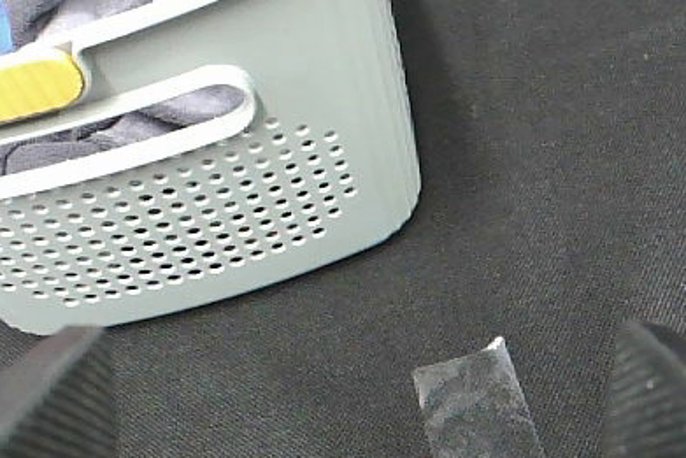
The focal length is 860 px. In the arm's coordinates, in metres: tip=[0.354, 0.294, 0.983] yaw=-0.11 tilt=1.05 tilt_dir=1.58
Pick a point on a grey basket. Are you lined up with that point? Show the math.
Grey basket: pixel (225, 232)
Where the gripper would land, going straight down: below the picture
Error right in the picture ≈ -0.097 m
Error up in the picture ≈ 0.167 m
Picture right, in the arm's axes = (cos(yaw), sin(yaw)) = (cos(-0.11), sin(-0.11)) = (0.994, -0.110)
Picture up, in the arm's axes = (-sin(yaw), cos(yaw)) = (0.110, 0.994)
Move = error right × picture right + error up × picture up = -0.097 × (0.994, -0.110) + 0.167 × (0.110, 0.994) = (-0.078, 0.177) m
Target = tip + move = (0.354, 0.294) + (-0.078, 0.177) = (0.276, 0.471) m
Distance to move = √((-0.078)² + 0.177²) = 0.193 m
Lined up (within 0.02 m)? 0.193 ≥ 0.02, so no
